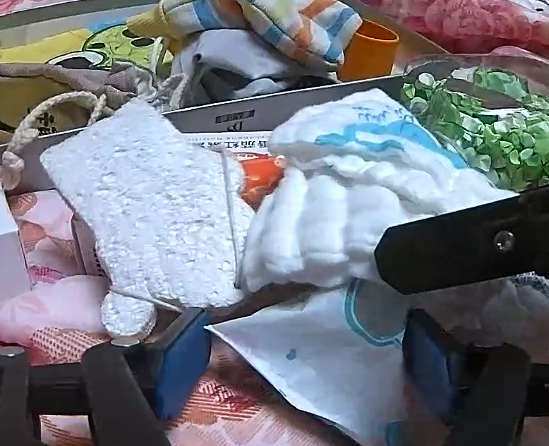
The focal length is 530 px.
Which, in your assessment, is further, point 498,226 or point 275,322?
point 275,322

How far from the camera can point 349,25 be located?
1.191 ft

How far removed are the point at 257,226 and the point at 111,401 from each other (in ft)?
0.31

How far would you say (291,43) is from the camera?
0.32m

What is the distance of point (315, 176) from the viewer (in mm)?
168

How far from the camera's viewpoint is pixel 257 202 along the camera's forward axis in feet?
0.60

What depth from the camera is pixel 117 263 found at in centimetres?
17.0

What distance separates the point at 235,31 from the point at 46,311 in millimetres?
213

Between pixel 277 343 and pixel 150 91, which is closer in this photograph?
pixel 277 343

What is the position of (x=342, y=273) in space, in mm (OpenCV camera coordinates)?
(19, 14, 145)

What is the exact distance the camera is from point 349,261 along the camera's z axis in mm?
144

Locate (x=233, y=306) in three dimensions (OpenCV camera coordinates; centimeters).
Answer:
(-1.3, 2.6, 16.4)

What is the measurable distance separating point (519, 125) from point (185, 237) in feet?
0.66

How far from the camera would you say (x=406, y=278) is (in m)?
0.12

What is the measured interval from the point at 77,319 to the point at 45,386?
80mm

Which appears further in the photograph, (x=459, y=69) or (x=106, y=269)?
(x=459, y=69)

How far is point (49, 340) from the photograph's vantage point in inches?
6.25

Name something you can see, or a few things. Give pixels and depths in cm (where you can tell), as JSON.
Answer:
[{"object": "striped sock", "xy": [257, 10], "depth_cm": 30.4}, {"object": "orange cup", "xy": [370, 49], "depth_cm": 36.4}, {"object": "grey box", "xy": [230, 120]}]
